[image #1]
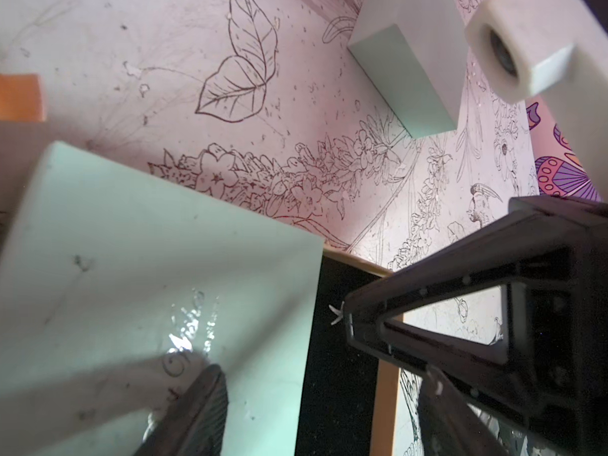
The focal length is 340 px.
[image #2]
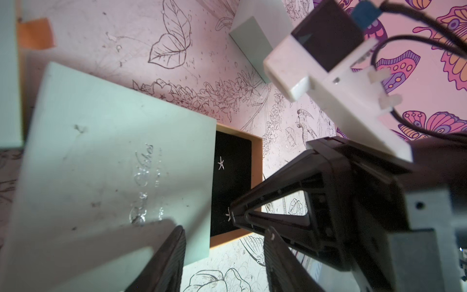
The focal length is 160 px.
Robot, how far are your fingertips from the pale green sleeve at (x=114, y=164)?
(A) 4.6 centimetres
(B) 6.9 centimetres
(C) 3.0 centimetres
B
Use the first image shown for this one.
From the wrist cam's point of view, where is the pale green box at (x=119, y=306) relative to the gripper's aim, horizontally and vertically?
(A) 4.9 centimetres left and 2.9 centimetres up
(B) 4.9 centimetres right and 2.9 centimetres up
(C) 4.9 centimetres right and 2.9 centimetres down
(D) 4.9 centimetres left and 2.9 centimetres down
A
